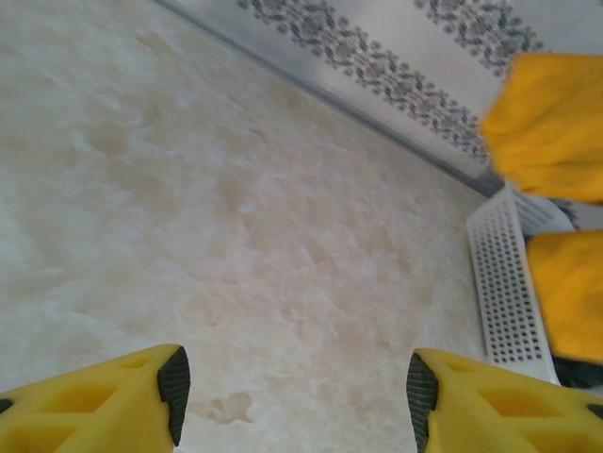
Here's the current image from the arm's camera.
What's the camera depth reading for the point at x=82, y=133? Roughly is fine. 34cm
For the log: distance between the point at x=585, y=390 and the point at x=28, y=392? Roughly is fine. 79cm
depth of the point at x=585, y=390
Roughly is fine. 60cm
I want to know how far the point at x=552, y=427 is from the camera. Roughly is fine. 6cm
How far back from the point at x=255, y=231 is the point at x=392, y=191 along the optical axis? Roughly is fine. 18cm
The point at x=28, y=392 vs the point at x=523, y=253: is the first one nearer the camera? Yep
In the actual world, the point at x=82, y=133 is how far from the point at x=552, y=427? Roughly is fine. 39cm
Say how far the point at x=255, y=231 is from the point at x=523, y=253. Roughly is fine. 41cm
